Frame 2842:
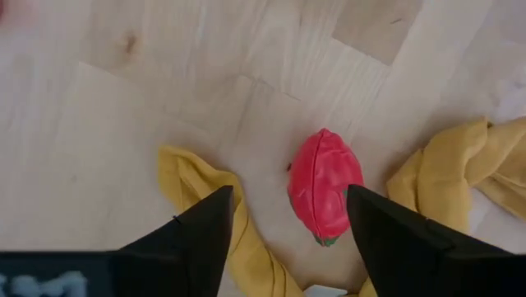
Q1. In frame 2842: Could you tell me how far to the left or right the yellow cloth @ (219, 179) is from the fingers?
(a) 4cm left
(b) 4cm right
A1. a

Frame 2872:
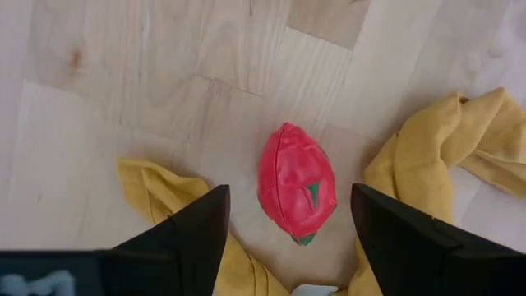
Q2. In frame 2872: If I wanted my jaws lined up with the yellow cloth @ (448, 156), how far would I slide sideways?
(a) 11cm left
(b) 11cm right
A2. b

